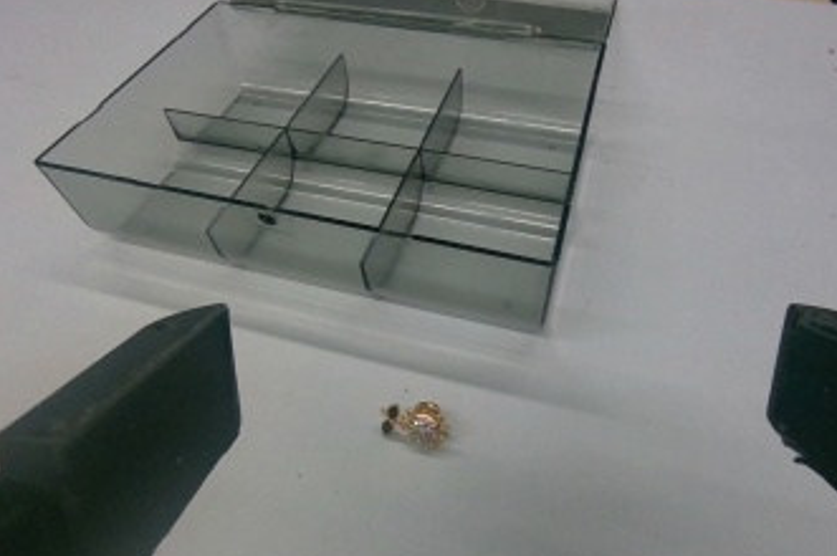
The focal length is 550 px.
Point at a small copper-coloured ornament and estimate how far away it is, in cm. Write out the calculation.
Pixel: (421, 423)
Endpoints: (383, 425), (448, 425)
Span in pixels = 448 - 383 = 65 px
True span ~ 2.0 cm
Depth = focal length * true span / span in pixels = 550 * 2.0 / 65 = 16.9 cm
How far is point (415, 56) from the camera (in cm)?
24.9
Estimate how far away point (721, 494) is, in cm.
15.6
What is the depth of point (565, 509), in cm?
15.5
